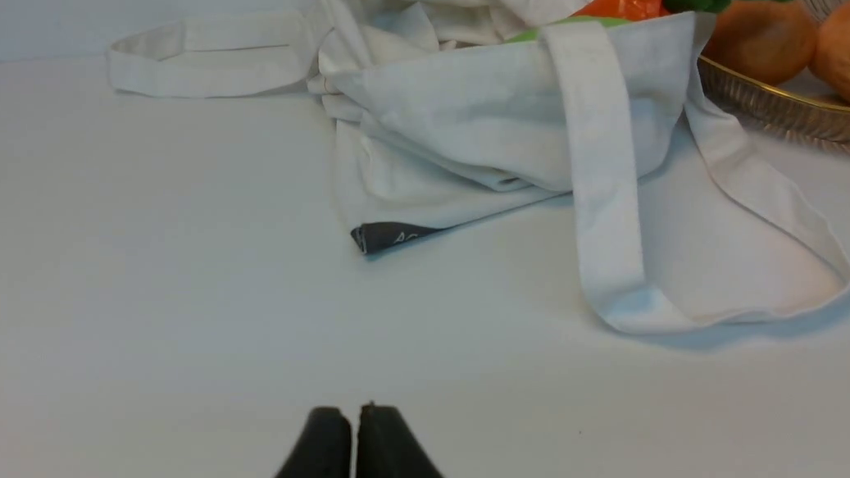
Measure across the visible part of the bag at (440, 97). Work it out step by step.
Actual size ~ 42.8 cm
Edge pixels: (185, 20), (817, 211)
Size in pixels = sqrt((817 - 185)**2 + (211 - 20)**2) = 660 px
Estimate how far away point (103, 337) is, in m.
0.332
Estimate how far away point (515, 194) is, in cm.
38.5
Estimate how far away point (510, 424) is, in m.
0.282
